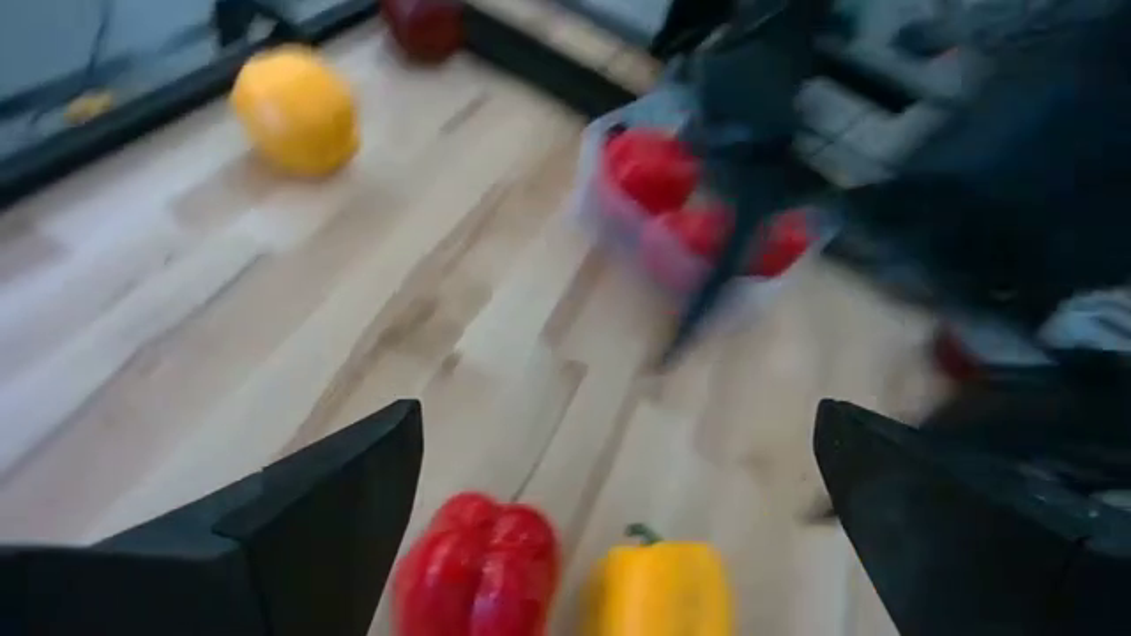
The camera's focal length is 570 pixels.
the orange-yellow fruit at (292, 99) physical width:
7.8 centimetres
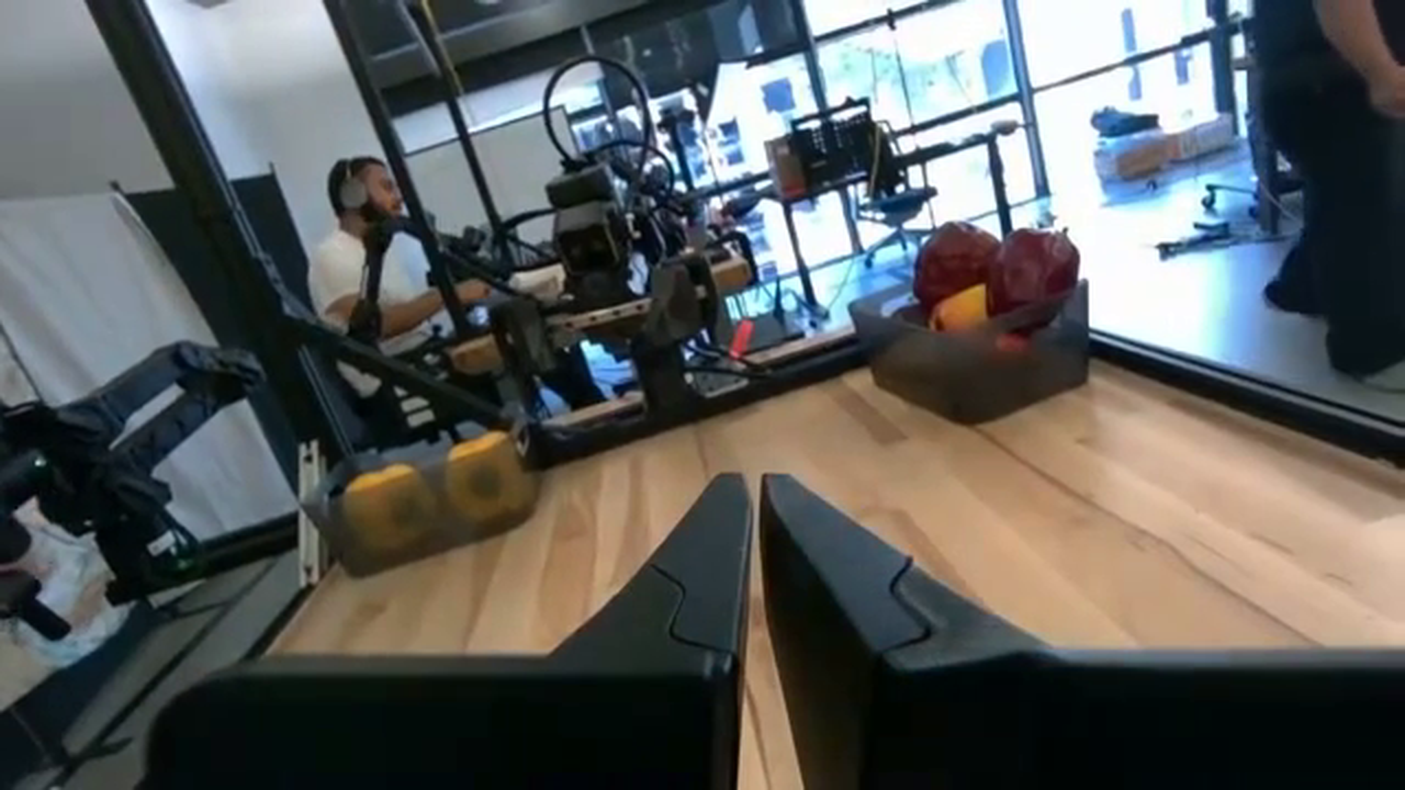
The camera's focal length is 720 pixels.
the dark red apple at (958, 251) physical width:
7.4 centimetres
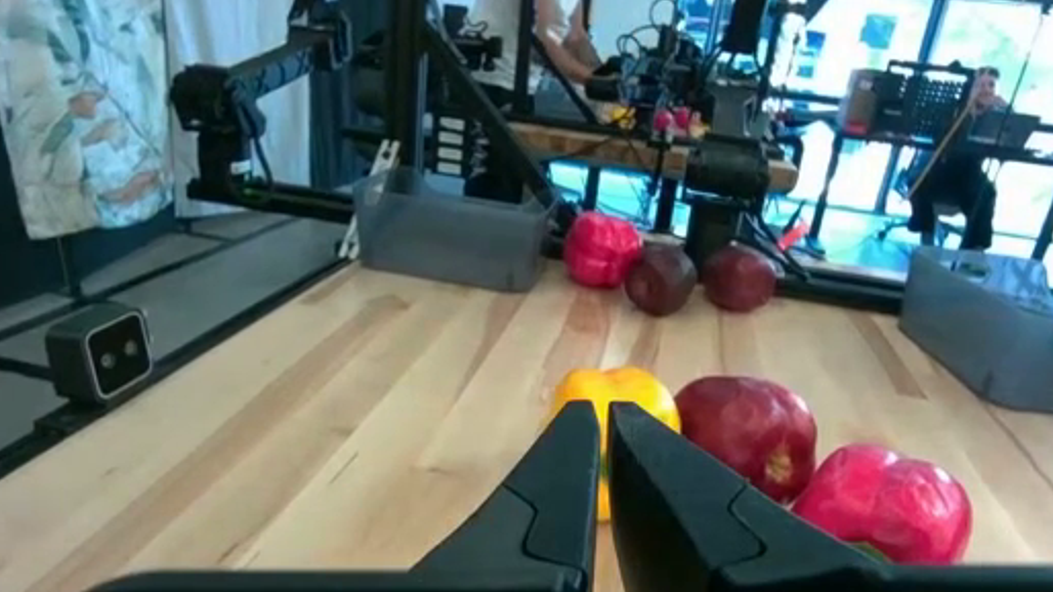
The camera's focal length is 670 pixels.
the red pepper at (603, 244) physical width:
7.6 centimetres
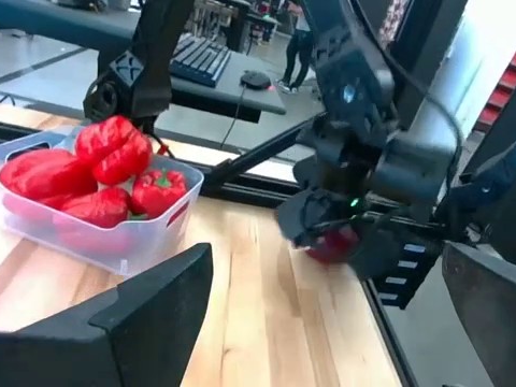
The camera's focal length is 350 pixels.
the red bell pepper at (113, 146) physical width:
6.4 centimetres
